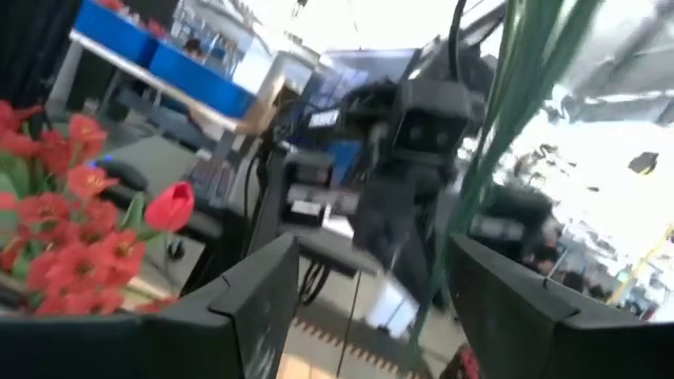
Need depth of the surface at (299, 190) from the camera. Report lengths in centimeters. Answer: 23.6 centimeters
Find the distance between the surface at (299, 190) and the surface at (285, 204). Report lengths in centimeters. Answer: 1.4 centimeters
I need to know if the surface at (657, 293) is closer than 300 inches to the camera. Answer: Yes
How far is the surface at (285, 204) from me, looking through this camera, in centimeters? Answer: 23.6 centimeters
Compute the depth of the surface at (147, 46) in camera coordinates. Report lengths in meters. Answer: 1.861 meters
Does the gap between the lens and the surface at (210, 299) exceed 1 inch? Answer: Yes
